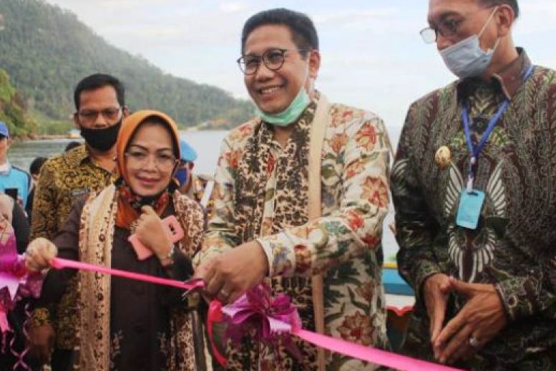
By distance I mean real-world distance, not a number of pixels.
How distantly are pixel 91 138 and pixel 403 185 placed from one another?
206cm

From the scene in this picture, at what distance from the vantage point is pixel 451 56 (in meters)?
2.27

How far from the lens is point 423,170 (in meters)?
2.36

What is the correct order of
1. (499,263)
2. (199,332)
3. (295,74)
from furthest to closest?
(199,332)
(295,74)
(499,263)

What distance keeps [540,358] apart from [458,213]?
525 millimetres

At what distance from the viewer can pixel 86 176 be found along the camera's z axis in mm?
3675

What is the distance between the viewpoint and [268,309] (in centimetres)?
226

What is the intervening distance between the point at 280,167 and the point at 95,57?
63.2 meters

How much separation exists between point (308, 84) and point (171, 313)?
1.16 metres

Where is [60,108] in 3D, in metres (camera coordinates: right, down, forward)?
(-12.46, -4.41, 37.77)

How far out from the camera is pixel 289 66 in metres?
2.52

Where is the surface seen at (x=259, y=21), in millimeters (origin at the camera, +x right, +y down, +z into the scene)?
(-72, -636, 2576)

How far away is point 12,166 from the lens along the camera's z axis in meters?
6.68

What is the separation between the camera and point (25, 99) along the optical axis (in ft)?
120

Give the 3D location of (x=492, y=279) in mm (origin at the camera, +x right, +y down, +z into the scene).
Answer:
(686, 301, 2123)

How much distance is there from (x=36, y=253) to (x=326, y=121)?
4.34 feet

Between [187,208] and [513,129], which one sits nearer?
[513,129]

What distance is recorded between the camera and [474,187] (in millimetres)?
2196

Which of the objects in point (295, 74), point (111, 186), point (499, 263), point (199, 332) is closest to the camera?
point (499, 263)

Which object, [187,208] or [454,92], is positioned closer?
[454,92]

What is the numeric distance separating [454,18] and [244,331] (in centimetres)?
129

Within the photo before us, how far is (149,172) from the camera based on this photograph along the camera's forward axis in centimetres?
290
